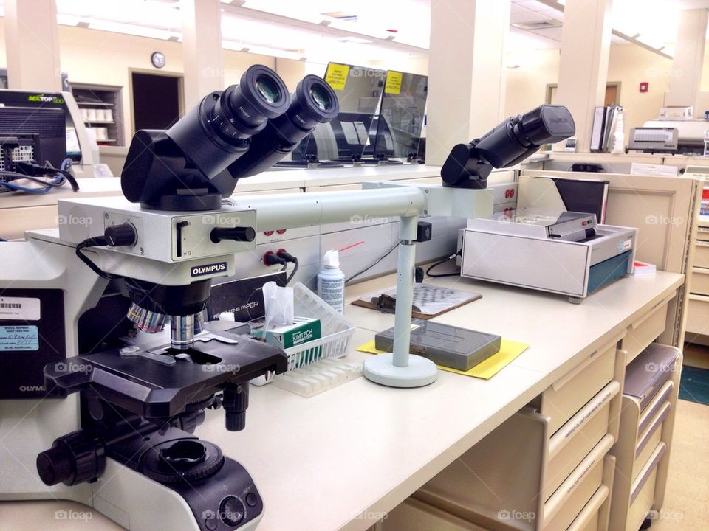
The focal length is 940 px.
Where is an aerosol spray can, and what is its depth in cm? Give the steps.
Location: (331, 281)
Edge pixels: (329, 250), (335, 309)
Size in the image = √((335 − 329)² + (309 − 250)²) = 59 px
Real size ≈ 12.4 cm
Depth = focal length × real size ÷ size in the image = 940 × 12.4 ÷ 59 = 197.6 cm
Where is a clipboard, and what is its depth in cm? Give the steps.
Location: (423, 300)
Edge pixels: (352, 302), (481, 297)
Size in the image = √((481 − 352)² + (302 − 297)²) = 129 px
Real size ≈ 28.9 cm
Depth = focal length × real size ÷ size in the image = 940 × 28.9 ÷ 129 = 210.6 cm
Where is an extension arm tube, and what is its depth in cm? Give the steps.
Location: (331, 207)
Edge pixels: (232, 204), (424, 201)
Size in the image = √((424 − 232)² + (204 − 201)²) = 192 px
Real size ≈ 30.8 cm
Depth = focal length × real size ÷ size in the image = 940 × 30.8 ÷ 192 = 150.8 cm
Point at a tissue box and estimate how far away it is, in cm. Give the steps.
Location: (291, 332)
Edge pixels: (251, 335), (320, 328)
Size in the image = √((320 − 251)² + (335 − 328)²) = 69 px
Real size ≈ 12.5 cm
Depth = focal length × real size ÷ size in the image = 940 × 12.5 ÷ 69 = 170.3 cm
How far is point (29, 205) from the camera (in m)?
1.590
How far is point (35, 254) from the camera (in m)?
1.385
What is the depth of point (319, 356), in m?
1.731
